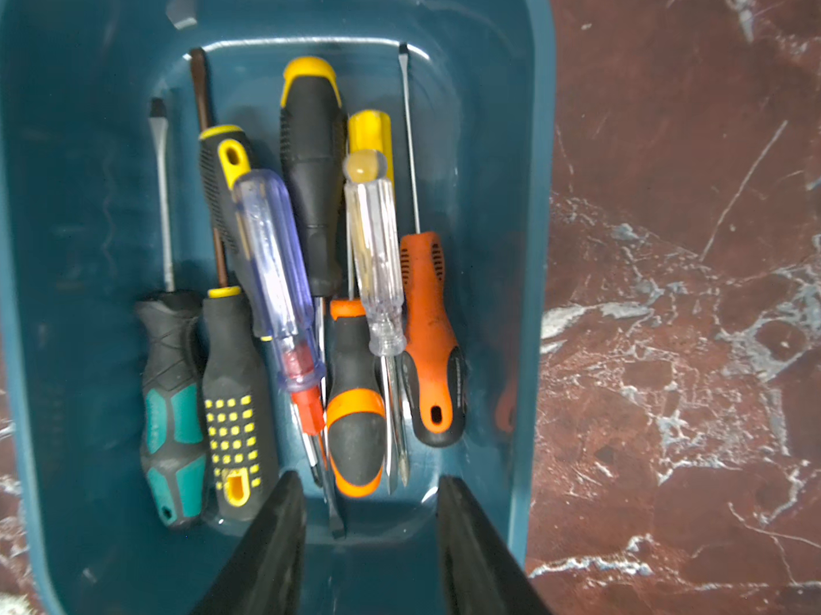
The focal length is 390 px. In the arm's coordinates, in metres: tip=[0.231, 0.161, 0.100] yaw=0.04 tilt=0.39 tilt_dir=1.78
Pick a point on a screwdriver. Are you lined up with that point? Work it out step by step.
Screwdriver: at (173, 444)
Where the gripper would land: (382, 391)
Error right in the image ≈ -0.088 m
Error up in the image ≈ -0.022 m
Image right, in the arm's axes = (cos(yaw), sin(yaw)) = (cos(0.04), sin(0.04)) = (0.999, 0.040)
Image up, in the arm's axes = (-sin(yaw), cos(yaw)) = (-0.040, 0.999)
Move = error right · image right + error up · image up = -0.088 · (0.999, 0.040) + (-0.022) · (-0.040, 0.999) = (-0.087, -0.025) m
Target = tip + move = (0.231, 0.161) + (-0.087, -0.025) = (0.144, 0.136) m
Length of the move = √((-0.087)² + (-0.025)²) = 0.091 m
Lined up (within 0.02 m)? 0.091 ≥ 0.02, so no
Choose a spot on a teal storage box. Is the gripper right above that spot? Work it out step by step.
Teal storage box: at (96, 10)
Where the gripper would land: (382, 391)
Error right in the image ≈ -0.099 m
Error up in the image ≈ 0.131 m
Image right, in the arm's axes = (cos(yaw), sin(yaw)) = (cos(0.04), sin(0.04)) = (0.999, 0.040)
Image up, in the arm's axes = (-sin(yaw), cos(yaw)) = (-0.040, 0.999)
Move = error right · image right + error up · image up = -0.099 · (0.999, 0.040) + 0.131 · (-0.040, 0.999) = (-0.104, 0.127) m
Target = tip + move = (0.231, 0.161) + (-0.104, 0.127) = (0.127, 0.288) m
Length of the move = √((-0.104)² + 0.127²) = 0.164 m
Lined up (within 0.02 m)? 0.164 ≥ 0.02, so no
